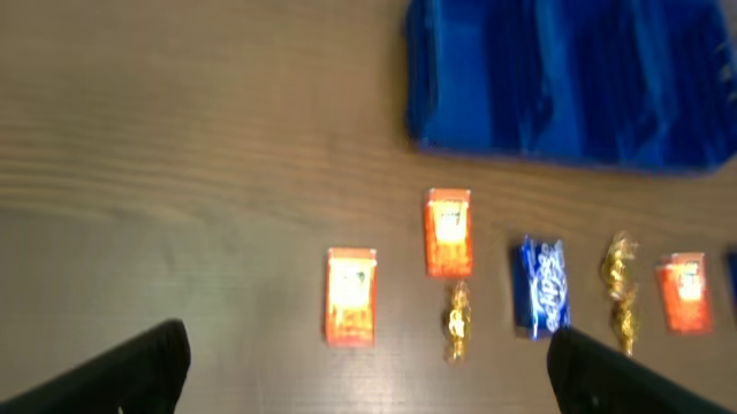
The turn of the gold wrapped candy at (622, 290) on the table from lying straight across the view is 77 degrees.
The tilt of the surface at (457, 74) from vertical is 89 degrees.
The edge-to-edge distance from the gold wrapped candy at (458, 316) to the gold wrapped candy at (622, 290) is 0.141 m.
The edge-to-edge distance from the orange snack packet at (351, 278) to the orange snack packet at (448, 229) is 0.043 m.
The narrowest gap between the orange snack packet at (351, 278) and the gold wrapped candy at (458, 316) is 0.060 m.
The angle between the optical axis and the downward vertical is 20 degrees.
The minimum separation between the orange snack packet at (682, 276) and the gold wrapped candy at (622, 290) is 0.027 m.
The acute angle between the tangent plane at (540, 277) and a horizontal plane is 4 degrees.
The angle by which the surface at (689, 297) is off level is 2 degrees.
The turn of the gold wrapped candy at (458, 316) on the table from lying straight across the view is 78 degrees.
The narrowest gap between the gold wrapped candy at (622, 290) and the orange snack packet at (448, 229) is 0.138 m.
